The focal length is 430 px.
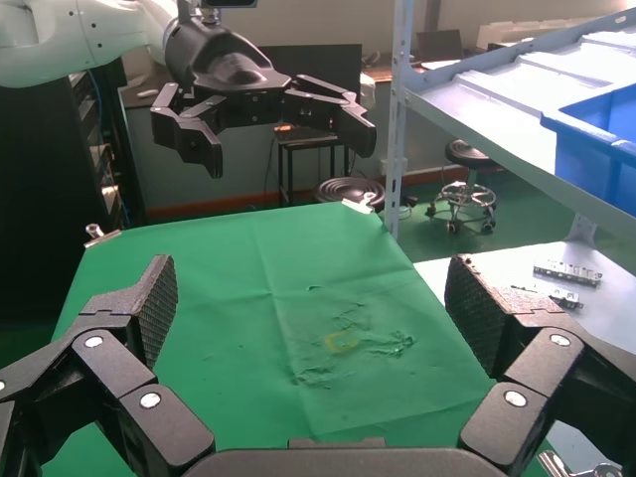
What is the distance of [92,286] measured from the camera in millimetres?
819

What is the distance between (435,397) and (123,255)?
67.7 cm

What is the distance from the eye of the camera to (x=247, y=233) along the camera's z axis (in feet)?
3.129

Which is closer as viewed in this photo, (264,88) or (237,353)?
(264,88)

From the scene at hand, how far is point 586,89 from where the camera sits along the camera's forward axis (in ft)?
1.956

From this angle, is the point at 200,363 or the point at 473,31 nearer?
the point at 200,363

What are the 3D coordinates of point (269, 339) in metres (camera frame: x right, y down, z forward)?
(-0.076, 0.156, 0.666)

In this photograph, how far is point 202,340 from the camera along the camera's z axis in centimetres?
66.7

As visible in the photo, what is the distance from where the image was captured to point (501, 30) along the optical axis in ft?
9.235

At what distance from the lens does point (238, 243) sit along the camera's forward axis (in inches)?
36.03

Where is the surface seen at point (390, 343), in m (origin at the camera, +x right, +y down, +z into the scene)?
(0.106, 0.157, 0.655)

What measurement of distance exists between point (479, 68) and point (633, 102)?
32.1 cm

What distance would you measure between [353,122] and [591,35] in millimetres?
620

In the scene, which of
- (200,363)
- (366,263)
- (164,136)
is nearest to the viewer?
(164,136)

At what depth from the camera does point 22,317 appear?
227.2cm

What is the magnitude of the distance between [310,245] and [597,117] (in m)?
0.560

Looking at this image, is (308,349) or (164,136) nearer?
(164,136)

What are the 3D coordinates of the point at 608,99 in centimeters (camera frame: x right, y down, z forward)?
(28.0, -13.4, 43.8)

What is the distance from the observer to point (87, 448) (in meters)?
0.500

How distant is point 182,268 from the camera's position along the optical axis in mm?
841

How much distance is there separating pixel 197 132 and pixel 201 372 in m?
0.419

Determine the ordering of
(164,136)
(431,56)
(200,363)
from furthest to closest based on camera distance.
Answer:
1. (431,56)
2. (200,363)
3. (164,136)

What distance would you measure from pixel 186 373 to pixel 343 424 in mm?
234
